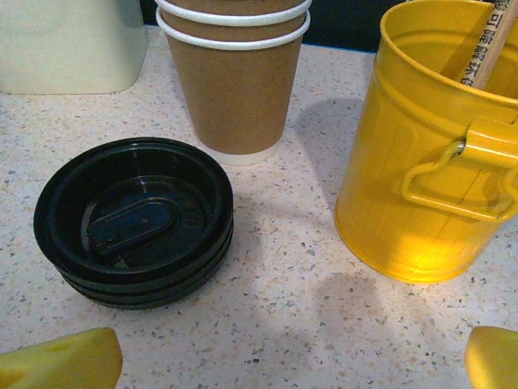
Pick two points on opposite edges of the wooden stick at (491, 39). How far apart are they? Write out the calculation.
True size ≈ 1.1 cm
Endpoints: (482, 35), (503, 45)
Size in the image = √((503 - 482)² + (45 - 35)²) = 23 px
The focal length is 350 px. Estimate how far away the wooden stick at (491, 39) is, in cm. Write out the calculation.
Distance from the camera = focal length × true size / size in the image = 350 × 1.1 / 23 = 16.7 cm
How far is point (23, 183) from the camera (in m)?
0.227
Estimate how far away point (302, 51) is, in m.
0.380
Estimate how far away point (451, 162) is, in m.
0.130
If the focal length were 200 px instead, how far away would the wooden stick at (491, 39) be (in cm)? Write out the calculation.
Distance from the camera = focal length × true size / size in the image = 200 × 1.1 / 23 = 9.6 cm
